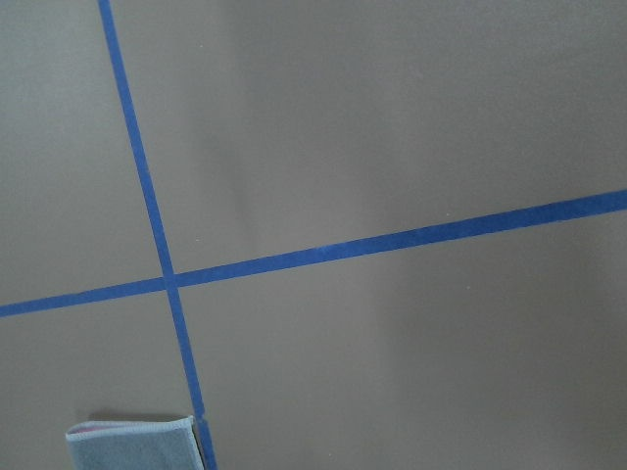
In terms of depth, which comes first from the camera: the point at (510, 38) or the point at (180, 42)?
The nearer one is the point at (510, 38).

How much more distant than the point at (252, 360) is the point at (76, 304)? Round it.
Just about 2 in.

Along the viewing direction, how far away is the point at (420, 51)? Round it.
I'd say 10 in.

For this photo, is the point at (486, 165) or the point at (119, 203) closer to the camera?
The point at (486, 165) is in front.

